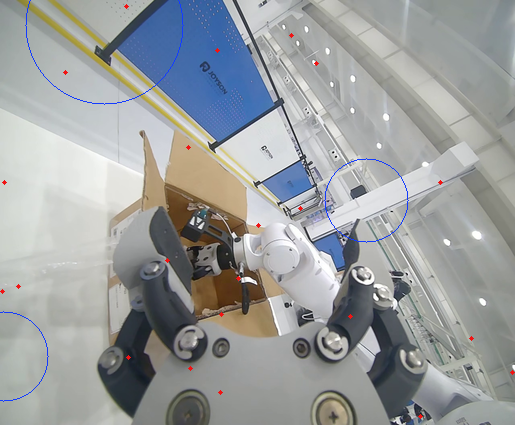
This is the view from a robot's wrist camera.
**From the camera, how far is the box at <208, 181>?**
46 centimeters

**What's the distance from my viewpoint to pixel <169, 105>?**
212 centimeters

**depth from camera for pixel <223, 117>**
245 centimeters

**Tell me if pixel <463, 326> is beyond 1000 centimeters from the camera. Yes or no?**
no

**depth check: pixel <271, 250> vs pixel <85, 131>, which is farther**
pixel <85, 131>

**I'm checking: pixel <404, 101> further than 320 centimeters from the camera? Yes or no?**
yes

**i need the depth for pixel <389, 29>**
437 centimeters

